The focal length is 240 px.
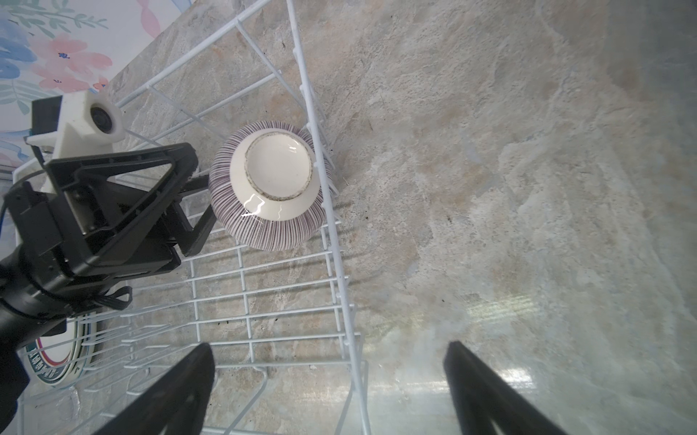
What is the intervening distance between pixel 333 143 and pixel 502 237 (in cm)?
18.7

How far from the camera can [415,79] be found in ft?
0.808

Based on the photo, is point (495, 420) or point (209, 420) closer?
point (495, 420)

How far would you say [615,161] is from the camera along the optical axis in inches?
7.31

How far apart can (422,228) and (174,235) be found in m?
0.227

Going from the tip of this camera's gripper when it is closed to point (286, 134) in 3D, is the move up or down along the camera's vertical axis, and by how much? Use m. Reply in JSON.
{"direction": "up", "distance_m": 0.107}

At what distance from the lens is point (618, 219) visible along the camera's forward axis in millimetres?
183

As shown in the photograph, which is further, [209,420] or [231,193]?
[209,420]

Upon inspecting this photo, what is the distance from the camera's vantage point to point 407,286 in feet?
0.785

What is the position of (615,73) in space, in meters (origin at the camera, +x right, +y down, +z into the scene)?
(0.220, -0.104, 0.188)

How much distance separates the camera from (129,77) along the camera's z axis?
0.443 m

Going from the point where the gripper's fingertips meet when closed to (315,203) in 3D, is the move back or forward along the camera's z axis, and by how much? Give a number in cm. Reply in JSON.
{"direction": "forward", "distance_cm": 9.0}

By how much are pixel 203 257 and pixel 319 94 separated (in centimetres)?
25.8

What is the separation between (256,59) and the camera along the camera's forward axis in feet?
1.079

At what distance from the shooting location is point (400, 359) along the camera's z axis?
0.238 metres

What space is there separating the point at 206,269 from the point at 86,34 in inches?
16.65

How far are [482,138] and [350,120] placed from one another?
0.131m

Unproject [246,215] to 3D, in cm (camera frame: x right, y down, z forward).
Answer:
(-5.8, -0.1, 17.1)

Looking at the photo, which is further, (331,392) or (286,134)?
(331,392)

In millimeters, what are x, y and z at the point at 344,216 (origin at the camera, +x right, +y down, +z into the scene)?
(15, -1, 268)

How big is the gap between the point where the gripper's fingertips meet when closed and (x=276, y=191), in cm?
10.9

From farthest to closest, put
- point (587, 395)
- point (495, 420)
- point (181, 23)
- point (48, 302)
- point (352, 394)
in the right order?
point (181, 23), point (352, 394), point (587, 395), point (48, 302), point (495, 420)

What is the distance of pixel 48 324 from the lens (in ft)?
0.588

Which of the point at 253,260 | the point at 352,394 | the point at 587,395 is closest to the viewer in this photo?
the point at 587,395

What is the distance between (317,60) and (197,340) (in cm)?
37.9

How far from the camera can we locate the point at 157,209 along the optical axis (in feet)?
0.511

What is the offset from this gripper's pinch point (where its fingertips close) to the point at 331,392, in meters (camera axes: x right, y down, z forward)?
(0.003, 0.126, 0.169)
